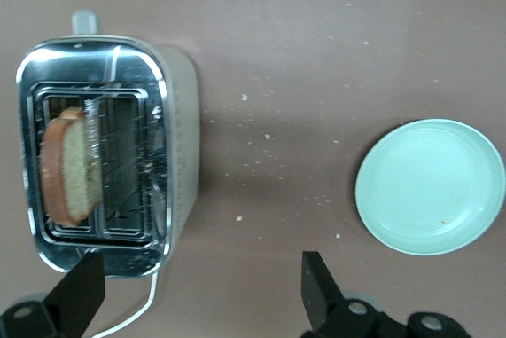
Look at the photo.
Quick question, how long is the bread slice at x=72, y=192? Give it in centimeters. Digits only. 10.6
Checking: how far is the toaster at x=135, y=86 from my camera right now? Give it in centimeters. Digits only. 31.7
Compare the bread slice at x=72, y=192 with the plate at x=430, y=181: which one is closer to the camera? bread slice
Find the distance between the bread slice at x=72, y=192 and the plate at x=430, y=181. Give it in centimeters. Digits only. 46.6
